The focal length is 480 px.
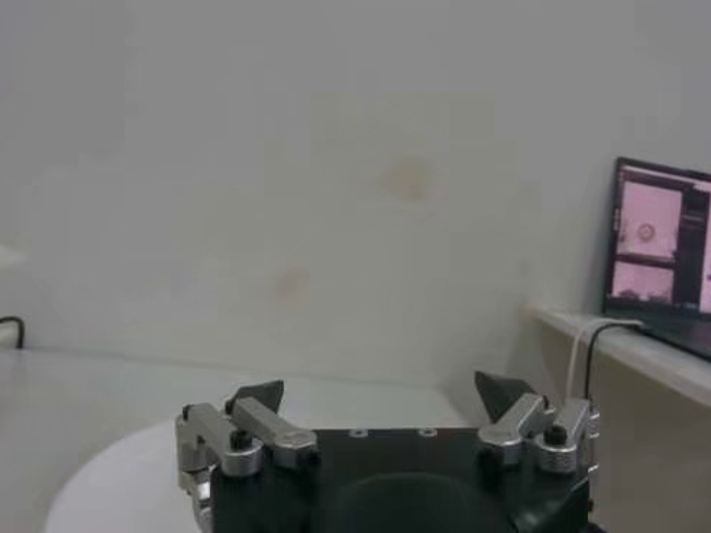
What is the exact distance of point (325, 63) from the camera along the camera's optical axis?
2.238ft

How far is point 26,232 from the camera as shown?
0.649 metres

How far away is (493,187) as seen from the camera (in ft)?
2.435

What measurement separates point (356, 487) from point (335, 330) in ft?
1.952

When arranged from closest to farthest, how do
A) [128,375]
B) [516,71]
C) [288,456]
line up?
[288,456] → [128,375] → [516,71]

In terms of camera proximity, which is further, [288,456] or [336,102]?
[336,102]

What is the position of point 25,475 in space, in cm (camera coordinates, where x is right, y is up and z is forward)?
(-28.5, -18.1, 40.7)

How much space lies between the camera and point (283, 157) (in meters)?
0.688

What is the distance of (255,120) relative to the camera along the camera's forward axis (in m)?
0.676

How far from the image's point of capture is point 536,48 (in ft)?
2.391

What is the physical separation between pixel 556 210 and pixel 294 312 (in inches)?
17.55

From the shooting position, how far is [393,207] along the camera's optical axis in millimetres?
721

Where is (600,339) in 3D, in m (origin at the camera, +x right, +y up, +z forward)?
(0.311, -0.093, 0.599)

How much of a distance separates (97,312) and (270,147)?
0.337 metres

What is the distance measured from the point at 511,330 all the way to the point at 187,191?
1.783 feet

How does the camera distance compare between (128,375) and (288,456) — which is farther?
(128,375)

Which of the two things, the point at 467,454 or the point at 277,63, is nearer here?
the point at 467,454

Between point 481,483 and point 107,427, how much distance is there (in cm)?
47.9

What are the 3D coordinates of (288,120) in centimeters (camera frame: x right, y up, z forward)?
(-9.5, 20.7, 68.3)

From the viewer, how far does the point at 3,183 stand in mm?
640

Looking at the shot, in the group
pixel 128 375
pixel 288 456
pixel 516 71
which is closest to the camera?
pixel 288 456

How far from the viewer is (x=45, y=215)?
652 mm

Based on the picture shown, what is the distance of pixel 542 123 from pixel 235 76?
0.467m
